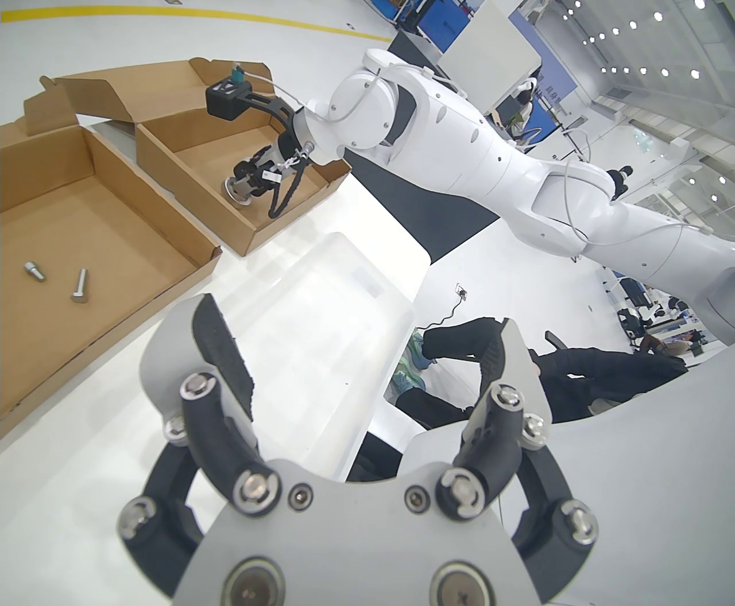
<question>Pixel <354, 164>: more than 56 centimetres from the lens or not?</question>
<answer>yes</answer>
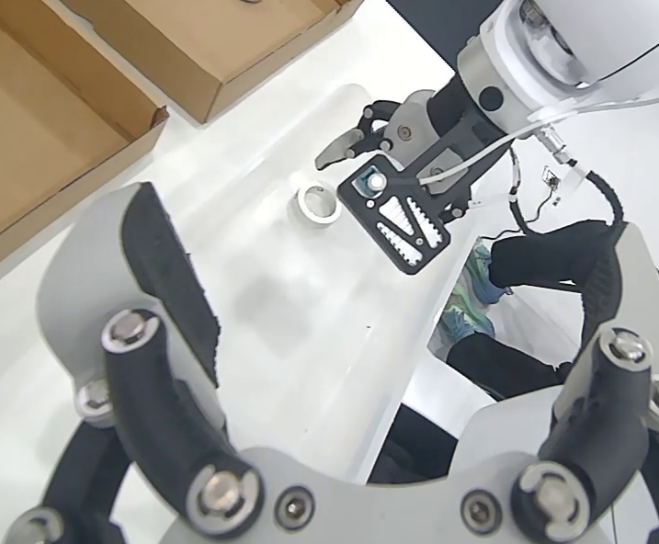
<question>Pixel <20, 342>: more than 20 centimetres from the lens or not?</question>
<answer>yes</answer>
